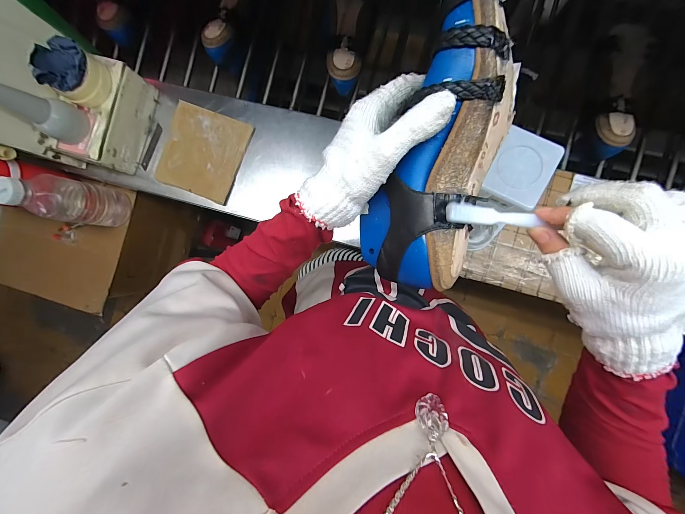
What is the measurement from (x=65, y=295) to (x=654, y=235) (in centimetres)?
104.7

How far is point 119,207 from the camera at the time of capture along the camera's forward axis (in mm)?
717

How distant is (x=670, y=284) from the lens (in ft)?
0.589

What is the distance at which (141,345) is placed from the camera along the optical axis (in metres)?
0.177

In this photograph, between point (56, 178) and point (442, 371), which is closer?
point (442, 371)

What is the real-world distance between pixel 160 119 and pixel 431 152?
2.181 ft

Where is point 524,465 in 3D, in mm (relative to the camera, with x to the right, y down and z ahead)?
(106, 122, 170)

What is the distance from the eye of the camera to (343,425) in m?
0.162

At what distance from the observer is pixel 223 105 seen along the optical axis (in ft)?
2.054

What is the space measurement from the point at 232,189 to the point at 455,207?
1.711ft

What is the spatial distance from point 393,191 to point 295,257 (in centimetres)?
12.2

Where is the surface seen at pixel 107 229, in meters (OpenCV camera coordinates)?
(-0.610, -0.073, 0.757)

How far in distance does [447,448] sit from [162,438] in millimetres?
146

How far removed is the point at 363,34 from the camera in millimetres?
584

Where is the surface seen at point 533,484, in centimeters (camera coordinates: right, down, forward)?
(10.8, 12.8, 16.4)

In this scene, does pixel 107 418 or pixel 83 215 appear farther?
pixel 83 215

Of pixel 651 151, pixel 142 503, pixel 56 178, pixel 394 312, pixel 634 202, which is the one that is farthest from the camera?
pixel 651 151

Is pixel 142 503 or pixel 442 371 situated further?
pixel 442 371

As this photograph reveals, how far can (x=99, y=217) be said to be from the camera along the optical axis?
0.675 m

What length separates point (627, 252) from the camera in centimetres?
18.4

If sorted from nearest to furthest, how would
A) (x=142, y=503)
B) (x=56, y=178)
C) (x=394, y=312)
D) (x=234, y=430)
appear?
(x=142, y=503), (x=234, y=430), (x=394, y=312), (x=56, y=178)

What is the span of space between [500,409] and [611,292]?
11.2 centimetres

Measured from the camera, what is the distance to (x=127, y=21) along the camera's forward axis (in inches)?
25.61
